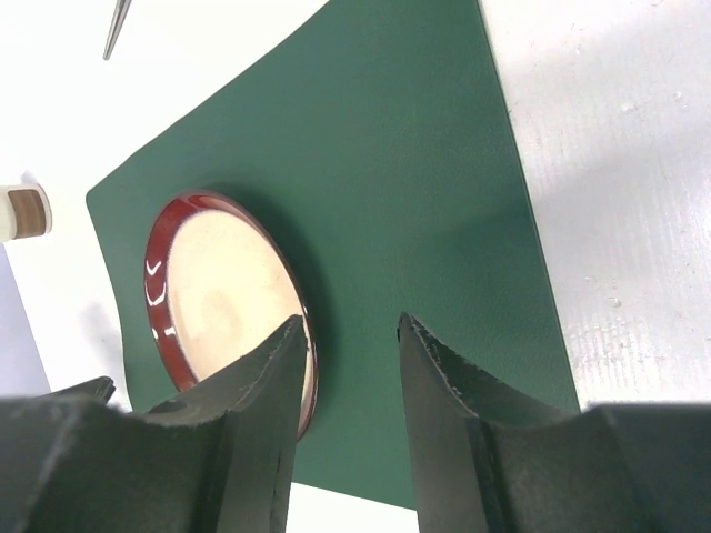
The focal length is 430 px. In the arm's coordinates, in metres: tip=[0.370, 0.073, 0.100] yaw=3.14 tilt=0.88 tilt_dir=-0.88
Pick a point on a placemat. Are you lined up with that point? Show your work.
Placemat: pixel (363, 139)
Where the gripper would land if lowered straight down: (460, 275)
Offset right in the image: about -0.058 m
Offset up in the image: about 0.066 m
Image right, in the arm's axes = (cos(yaw), sin(yaw)) = (cos(3.14), sin(3.14)) = (-1.000, 0.002)
Image up, in the arm's axes = (-sin(yaw), cos(yaw)) = (-0.002, -1.000)
Move = offset right * image right + offset up * image up = -0.058 * (-1.000, 0.002) + 0.066 * (-0.002, -1.000) = (0.058, -0.066) m
Goal = tip + move = (0.370, 0.073) + (0.058, -0.066) = (0.428, 0.007) m
Distance to move = sqrt(0.058^2 + (-0.066)^2) = 0.088 m
Lined up (within 0.02 m)? 0.088 >= 0.02, so no
